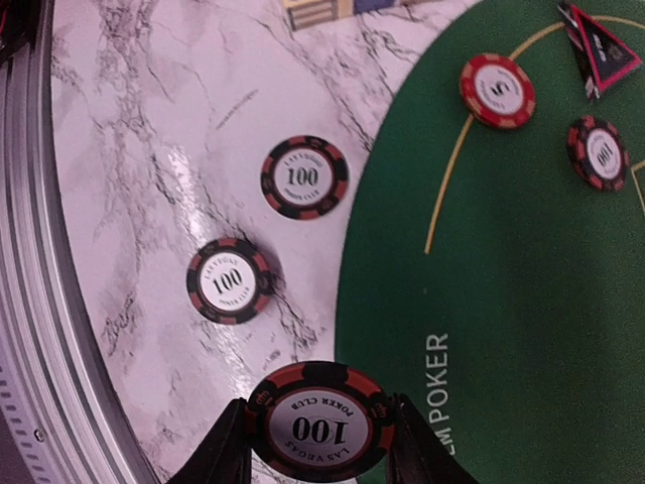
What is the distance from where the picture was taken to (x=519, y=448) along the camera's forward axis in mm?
144

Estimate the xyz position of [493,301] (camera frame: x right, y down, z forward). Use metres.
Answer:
(0.085, 0.030, 0.148)

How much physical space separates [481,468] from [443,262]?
4.66 inches

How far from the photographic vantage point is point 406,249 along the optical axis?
0.500 ft

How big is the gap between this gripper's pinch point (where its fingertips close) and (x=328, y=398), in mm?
19

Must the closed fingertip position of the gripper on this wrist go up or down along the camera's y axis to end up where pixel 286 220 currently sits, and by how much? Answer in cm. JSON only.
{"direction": "up", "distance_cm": 6.0}

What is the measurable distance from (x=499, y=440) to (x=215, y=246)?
0.176 meters

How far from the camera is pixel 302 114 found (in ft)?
0.525

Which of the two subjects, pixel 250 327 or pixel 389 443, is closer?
pixel 389 443

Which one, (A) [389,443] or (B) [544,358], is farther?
(B) [544,358]

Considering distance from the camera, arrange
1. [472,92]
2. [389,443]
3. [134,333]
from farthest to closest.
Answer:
[134,333] > [472,92] > [389,443]

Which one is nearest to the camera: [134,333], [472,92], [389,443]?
[389,443]

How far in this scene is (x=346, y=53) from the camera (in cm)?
15.9

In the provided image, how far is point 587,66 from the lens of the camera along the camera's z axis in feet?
0.458

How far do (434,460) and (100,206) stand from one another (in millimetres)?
191

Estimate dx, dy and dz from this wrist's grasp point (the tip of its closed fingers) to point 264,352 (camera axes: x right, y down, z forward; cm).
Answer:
(-2.5, 0.2, 6.5)

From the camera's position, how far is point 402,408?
82 mm

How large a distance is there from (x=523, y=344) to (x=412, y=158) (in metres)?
0.107

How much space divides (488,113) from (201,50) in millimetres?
152

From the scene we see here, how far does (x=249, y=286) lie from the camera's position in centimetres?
15.0

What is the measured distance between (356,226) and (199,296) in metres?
0.078

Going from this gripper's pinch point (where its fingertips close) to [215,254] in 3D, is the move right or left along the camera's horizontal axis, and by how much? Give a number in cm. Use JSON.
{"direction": "left", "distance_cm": 4.5}

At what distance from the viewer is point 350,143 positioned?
15.8cm

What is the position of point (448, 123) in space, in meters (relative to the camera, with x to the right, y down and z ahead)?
(0.065, -0.056, 0.152)

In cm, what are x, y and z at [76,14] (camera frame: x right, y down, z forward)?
(-17.6, -16.5, 17.6)

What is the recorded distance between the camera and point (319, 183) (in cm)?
15.6

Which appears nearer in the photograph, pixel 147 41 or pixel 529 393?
pixel 529 393
